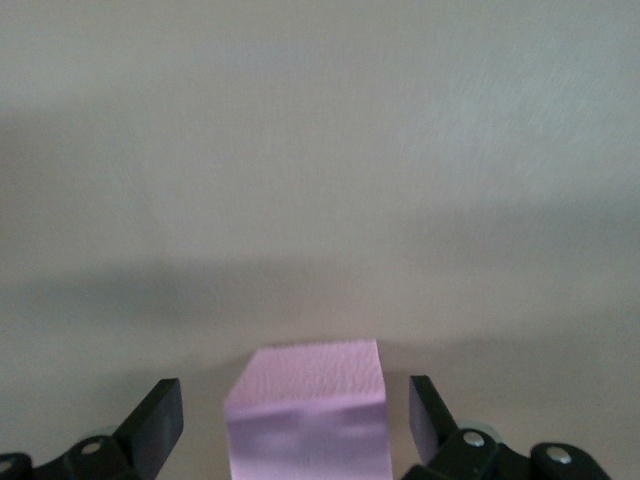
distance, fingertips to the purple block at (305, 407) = 2.8 cm
